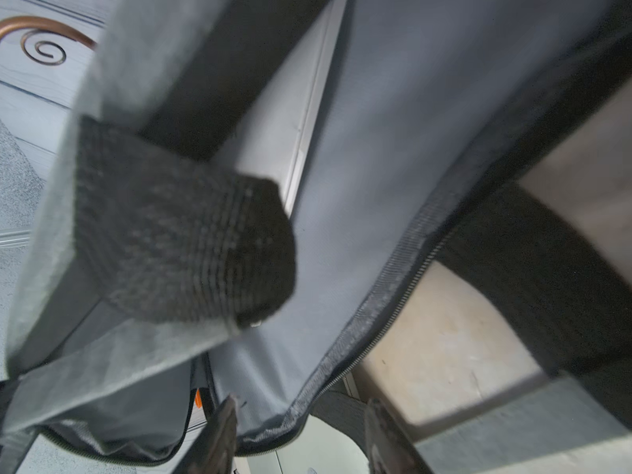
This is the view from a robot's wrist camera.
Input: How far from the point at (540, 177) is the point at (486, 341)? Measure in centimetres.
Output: Approximately 6.3 cm
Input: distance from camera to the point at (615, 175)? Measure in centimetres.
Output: Approximately 8.0 cm
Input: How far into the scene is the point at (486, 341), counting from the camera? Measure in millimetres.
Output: Approximately 114 mm
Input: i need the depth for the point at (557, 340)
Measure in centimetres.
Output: Approximately 9.6 cm
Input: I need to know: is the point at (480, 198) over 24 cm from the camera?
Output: No
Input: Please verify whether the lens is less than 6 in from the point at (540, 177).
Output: Yes
